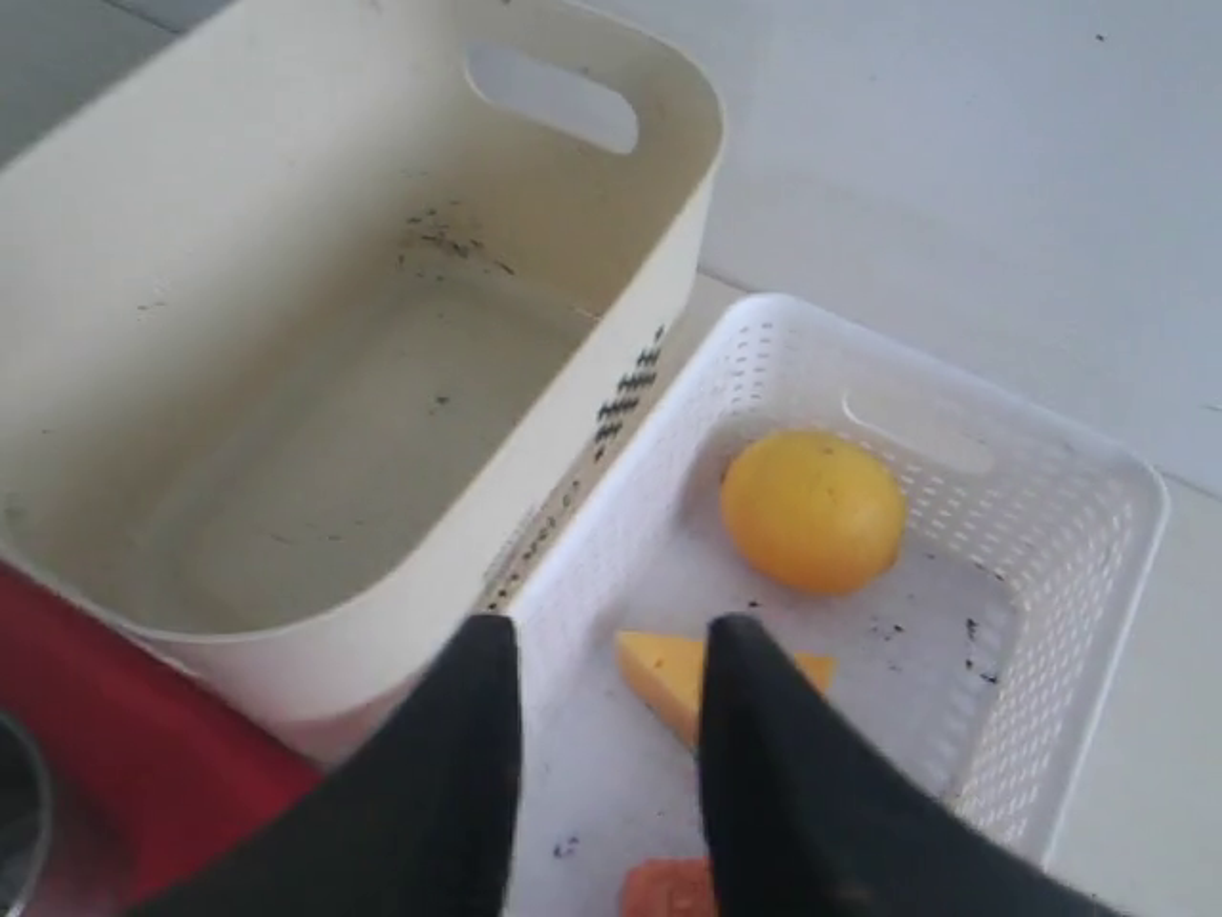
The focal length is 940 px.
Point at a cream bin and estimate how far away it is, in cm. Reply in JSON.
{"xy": [342, 381], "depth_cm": 40.7}
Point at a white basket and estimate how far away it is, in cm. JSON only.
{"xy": [1068, 631], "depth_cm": 29.2}
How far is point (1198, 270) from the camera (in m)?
0.32
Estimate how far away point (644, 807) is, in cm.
31.5
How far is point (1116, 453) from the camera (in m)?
0.29
